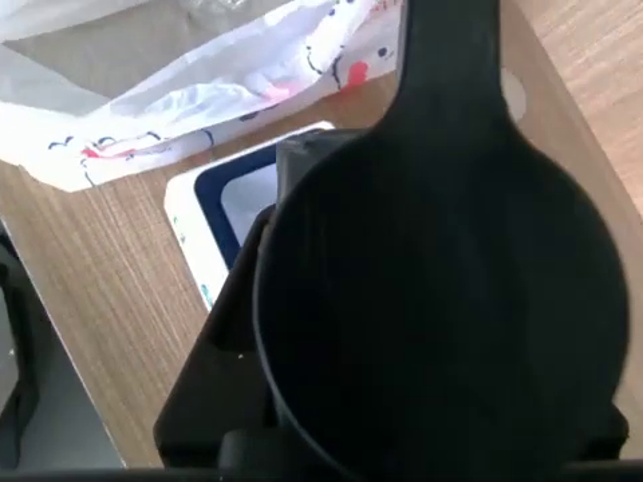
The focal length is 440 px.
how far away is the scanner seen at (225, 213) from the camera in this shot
The scanner seen at (225, 213) sits about 24.7 centimeters away.
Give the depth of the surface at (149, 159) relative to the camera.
Roughly 27.7 centimeters.
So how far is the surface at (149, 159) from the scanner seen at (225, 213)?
roughly 7.2 centimeters
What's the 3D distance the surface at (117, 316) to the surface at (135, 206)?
Somewhere around 7.2 centimeters.
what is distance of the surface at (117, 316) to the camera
It's about 27.6 centimeters away.
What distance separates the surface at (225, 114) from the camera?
Estimated at 25.6 centimeters.
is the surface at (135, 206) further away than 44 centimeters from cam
No
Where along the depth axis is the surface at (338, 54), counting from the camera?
Approximately 27.5 centimeters.
